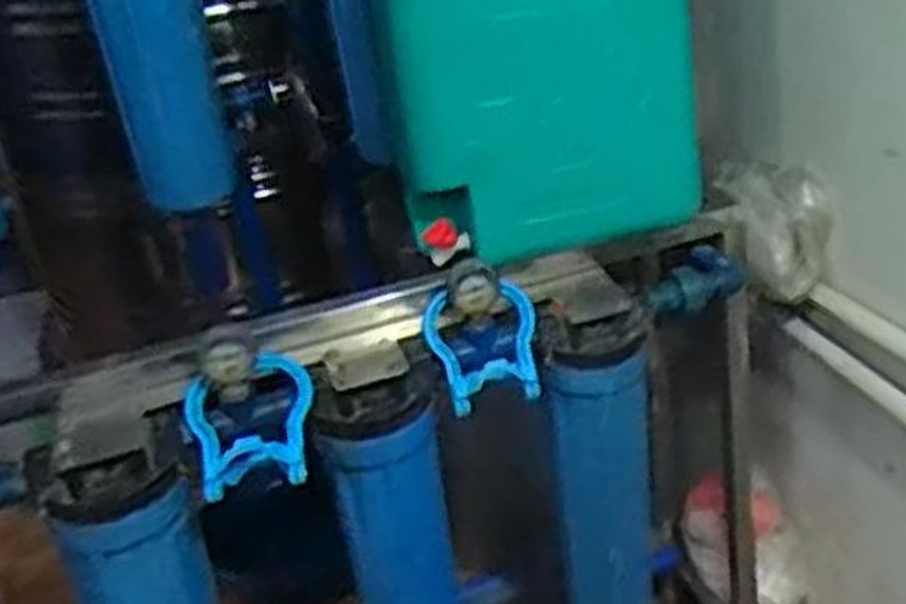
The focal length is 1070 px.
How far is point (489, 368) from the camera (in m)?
1.084
